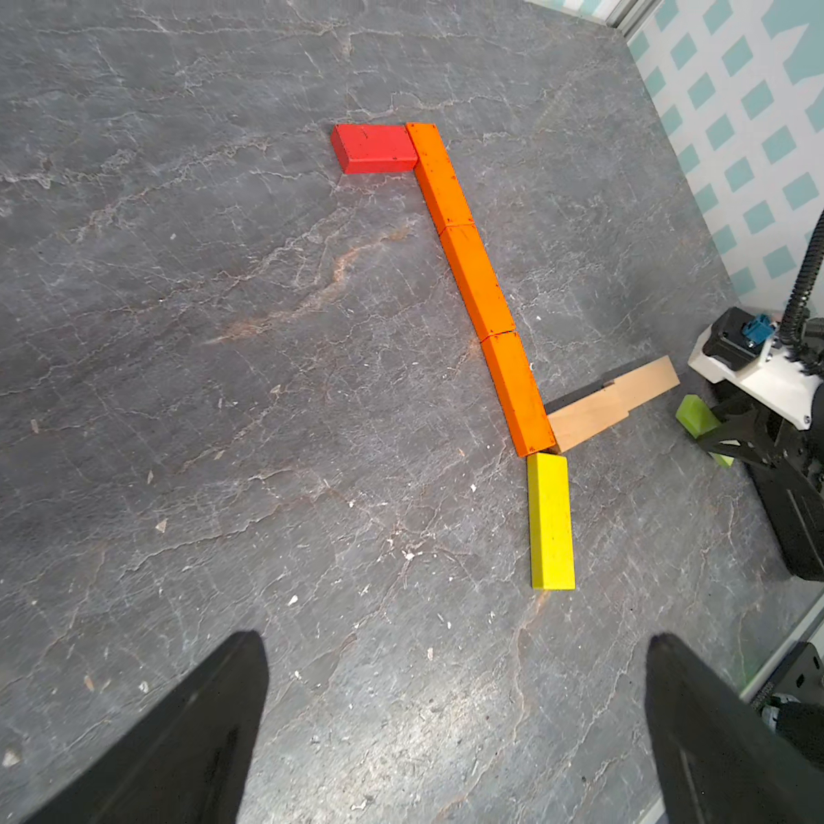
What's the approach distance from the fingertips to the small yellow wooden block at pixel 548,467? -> Approx. 22.2cm.
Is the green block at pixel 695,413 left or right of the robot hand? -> Right.
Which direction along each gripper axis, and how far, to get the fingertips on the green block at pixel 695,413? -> Go 23.3cm to the right, 12.0cm down and 32.3cm forward.
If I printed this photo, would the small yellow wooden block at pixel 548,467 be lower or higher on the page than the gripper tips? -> The small yellow wooden block at pixel 548,467 is higher in the photo.
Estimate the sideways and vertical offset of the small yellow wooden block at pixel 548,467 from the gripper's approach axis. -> Shift 7.3cm to the right and 10.9cm down.
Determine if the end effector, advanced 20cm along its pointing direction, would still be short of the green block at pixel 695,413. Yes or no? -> Yes
